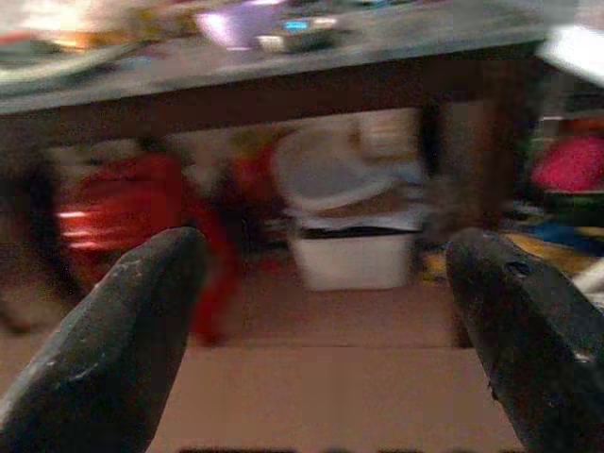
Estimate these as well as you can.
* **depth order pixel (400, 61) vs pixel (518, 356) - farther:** pixel (400, 61)
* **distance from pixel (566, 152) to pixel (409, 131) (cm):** 37
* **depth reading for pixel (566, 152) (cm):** 92
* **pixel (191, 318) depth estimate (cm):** 9
